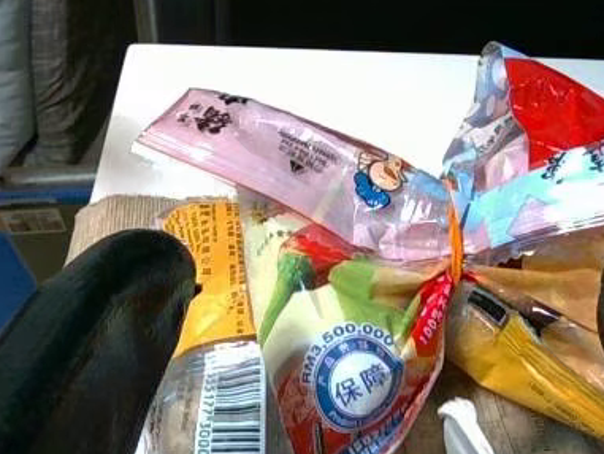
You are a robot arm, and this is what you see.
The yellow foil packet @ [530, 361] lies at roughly 14 centimetres from the camera.
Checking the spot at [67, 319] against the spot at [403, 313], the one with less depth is the spot at [67, 319].
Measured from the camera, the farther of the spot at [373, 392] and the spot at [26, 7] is the spot at [26, 7].
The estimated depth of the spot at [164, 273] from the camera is 9 centimetres.
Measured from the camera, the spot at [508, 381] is 14 centimetres away.
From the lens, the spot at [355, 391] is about 13 centimetres away.
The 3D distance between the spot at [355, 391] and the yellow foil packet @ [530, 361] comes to 4 centimetres.
